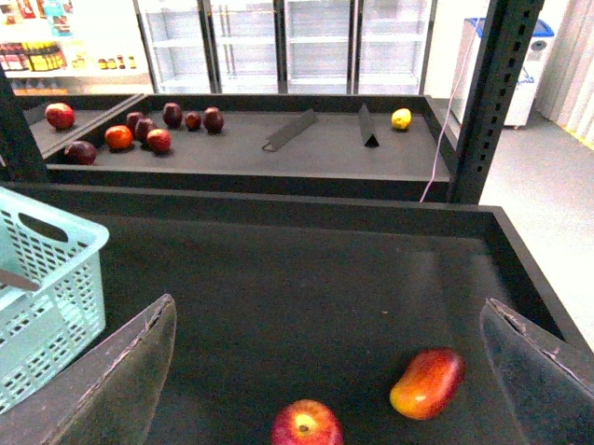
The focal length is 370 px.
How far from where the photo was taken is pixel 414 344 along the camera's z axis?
1.840 ft

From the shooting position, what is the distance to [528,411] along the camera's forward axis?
8.2cm

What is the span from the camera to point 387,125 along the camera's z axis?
1.346 metres

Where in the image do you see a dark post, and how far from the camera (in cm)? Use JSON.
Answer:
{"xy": [493, 93], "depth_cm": 64.3}

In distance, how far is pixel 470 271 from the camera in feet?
2.307

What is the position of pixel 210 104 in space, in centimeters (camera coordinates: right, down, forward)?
(-35.9, -48.7, 154.2)

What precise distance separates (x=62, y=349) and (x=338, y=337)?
1.293 feet

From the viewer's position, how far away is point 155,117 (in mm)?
1528

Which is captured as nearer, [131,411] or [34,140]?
[131,411]

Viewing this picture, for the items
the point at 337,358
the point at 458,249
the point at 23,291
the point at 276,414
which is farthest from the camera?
the point at 458,249

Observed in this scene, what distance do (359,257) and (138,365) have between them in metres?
0.684

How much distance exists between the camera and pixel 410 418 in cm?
46.1

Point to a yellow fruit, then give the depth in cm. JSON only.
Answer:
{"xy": [402, 118], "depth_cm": 127.7}

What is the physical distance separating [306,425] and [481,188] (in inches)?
23.36

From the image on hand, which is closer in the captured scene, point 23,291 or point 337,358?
point 23,291

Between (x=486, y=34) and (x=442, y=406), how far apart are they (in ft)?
1.961

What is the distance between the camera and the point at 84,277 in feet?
1.624

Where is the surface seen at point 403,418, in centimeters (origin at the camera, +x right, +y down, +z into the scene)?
(13.4, 24.7, 46.2)

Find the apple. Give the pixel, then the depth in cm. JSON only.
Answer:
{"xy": [307, 426], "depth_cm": 40.6}

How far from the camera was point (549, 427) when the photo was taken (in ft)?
0.249
